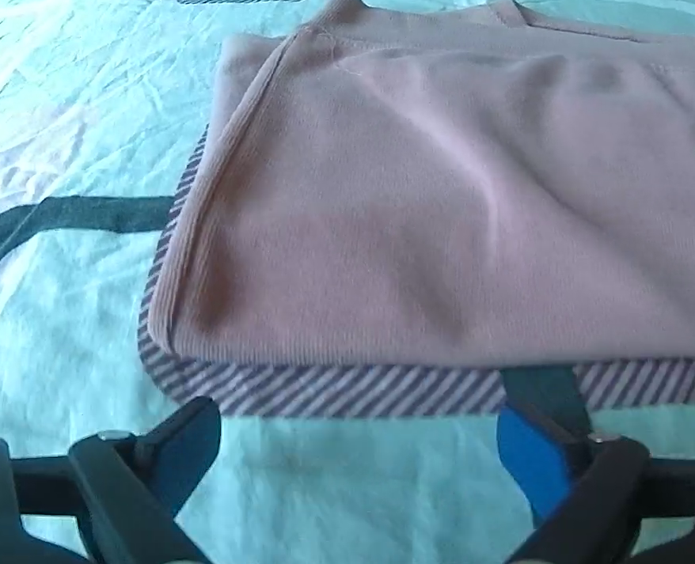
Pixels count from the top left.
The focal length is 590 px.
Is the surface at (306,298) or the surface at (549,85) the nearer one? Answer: The surface at (306,298).
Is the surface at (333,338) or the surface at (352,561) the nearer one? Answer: The surface at (352,561).
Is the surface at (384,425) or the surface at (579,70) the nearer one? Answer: The surface at (384,425).
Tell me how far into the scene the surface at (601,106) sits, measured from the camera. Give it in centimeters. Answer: Roughly 25.9 centimeters.
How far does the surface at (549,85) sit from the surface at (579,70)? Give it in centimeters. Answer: Roughly 3.0 centimeters.
